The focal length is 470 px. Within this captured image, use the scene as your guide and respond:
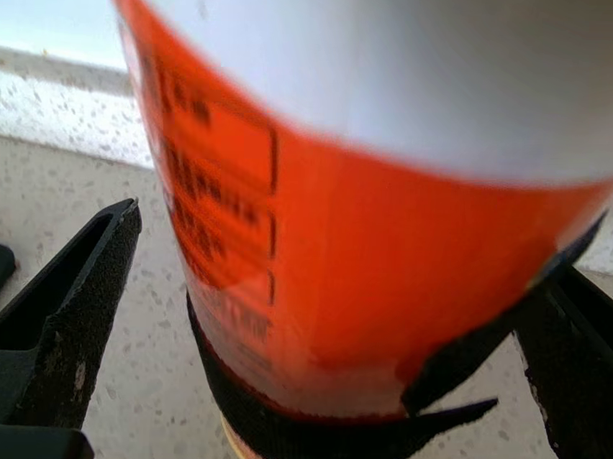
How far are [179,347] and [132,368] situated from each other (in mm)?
18

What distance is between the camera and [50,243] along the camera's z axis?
0.602 feet

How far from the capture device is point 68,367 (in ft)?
0.235

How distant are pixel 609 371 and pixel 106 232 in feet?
0.292

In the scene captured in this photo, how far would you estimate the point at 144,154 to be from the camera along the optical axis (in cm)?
20.2

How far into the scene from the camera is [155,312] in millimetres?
169

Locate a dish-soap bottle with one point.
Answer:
(382,248)

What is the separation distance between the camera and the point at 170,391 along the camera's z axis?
15.3cm

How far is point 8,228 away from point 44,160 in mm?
38

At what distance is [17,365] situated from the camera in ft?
0.200

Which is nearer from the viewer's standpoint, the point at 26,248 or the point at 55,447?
the point at 55,447

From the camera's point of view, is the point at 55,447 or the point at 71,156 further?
the point at 71,156

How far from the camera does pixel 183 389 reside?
0.506 ft

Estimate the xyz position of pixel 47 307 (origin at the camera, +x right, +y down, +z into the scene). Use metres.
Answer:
(-0.043, 0.013, 0.075)

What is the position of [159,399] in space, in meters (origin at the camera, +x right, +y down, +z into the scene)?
(-0.049, 0.057, 0.151)

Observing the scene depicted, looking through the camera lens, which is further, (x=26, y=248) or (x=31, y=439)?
(x=26, y=248)

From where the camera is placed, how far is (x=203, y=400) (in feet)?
0.502

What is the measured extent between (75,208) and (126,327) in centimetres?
6.3
